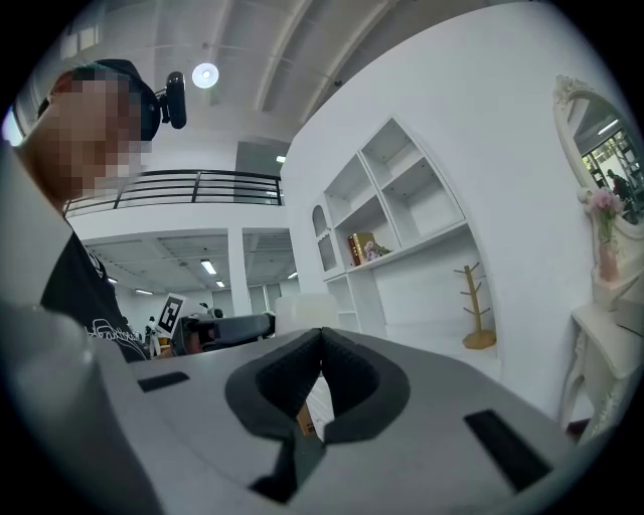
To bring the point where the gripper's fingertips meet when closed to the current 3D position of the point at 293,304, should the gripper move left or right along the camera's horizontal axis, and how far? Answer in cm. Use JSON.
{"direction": "left", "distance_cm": 3.0}

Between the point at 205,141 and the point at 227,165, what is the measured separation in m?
1.056

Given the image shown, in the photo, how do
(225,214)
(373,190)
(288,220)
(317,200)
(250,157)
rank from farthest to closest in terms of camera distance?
(250,157) → (288,220) → (225,214) → (317,200) → (373,190)

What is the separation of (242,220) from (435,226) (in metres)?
2.334

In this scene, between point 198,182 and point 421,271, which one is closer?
point 421,271

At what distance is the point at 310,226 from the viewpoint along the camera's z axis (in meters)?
1.280

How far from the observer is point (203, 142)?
8.381 ft

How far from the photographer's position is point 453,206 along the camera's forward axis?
0.593 meters

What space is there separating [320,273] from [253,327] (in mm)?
1009

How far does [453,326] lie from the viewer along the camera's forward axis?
0.592 meters

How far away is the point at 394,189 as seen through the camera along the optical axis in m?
0.702

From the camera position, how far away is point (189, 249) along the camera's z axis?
8.682 feet

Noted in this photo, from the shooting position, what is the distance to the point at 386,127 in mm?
617

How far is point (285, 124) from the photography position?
3527 mm

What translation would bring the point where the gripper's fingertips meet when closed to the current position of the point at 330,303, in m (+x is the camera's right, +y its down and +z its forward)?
(0.017, 0.008, 0.083)

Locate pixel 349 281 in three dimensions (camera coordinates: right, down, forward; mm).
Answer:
(165, 157, 928)

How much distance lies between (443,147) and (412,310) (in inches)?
36.68

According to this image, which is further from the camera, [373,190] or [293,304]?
[373,190]

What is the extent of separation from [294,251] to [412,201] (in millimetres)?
1836

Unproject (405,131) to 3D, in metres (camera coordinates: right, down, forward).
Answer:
(0.371, -0.565, 0.524)

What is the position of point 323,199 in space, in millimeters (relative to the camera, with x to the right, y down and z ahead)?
(3, -421, 1098)

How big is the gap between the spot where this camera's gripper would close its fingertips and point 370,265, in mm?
775

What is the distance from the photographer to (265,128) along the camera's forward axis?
3166mm

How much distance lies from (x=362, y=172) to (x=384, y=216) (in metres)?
0.348

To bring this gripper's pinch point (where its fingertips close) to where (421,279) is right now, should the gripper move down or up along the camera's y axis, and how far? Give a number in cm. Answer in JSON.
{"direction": "down", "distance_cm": 7.7}

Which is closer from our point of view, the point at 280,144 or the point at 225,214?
the point at 225,214

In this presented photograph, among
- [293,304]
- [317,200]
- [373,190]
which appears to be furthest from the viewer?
[317,200]
